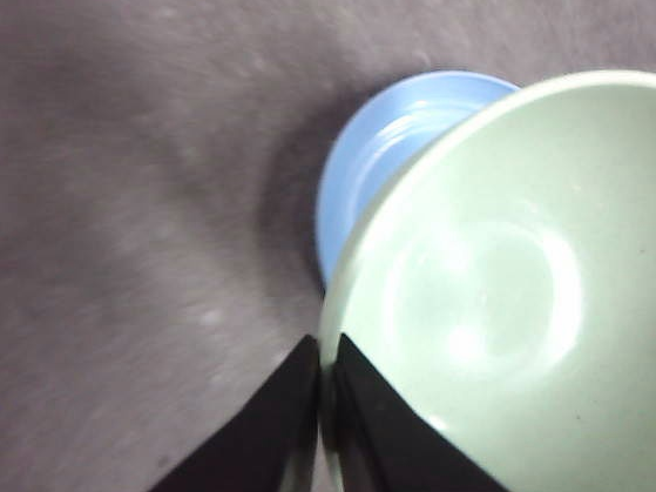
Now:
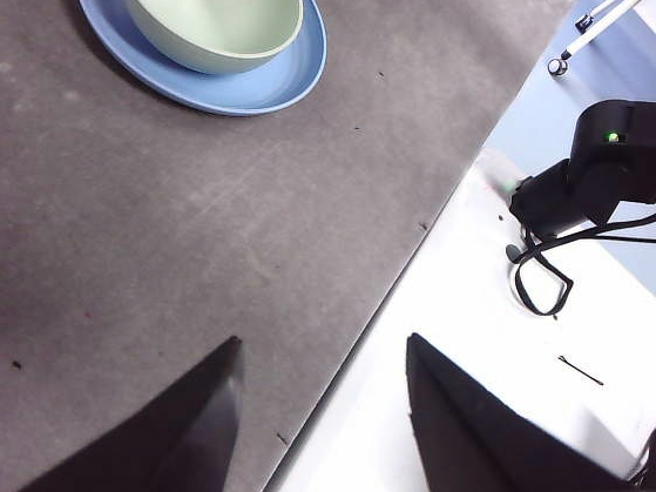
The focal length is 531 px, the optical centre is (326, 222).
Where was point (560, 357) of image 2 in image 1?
out of view
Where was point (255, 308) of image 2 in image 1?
out of view
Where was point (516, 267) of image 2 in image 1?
out of view
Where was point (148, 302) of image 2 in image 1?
out of view
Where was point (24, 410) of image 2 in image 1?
out of view
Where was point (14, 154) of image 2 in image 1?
hidden
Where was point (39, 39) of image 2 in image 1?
[260, 274]
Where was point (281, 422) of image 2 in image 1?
out of view
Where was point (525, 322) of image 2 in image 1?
out of view
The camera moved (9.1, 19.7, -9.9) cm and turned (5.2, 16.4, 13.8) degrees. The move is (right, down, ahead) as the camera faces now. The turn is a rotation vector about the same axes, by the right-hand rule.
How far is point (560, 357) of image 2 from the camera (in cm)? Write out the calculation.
Match in image 1: out of view, so can't triangulate
Estimated depth ≈ 48.7 cm
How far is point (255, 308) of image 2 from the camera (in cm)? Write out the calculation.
Match in image 1: out of view, so can't triangulate
Estimated depth ≈ 36.4 cm
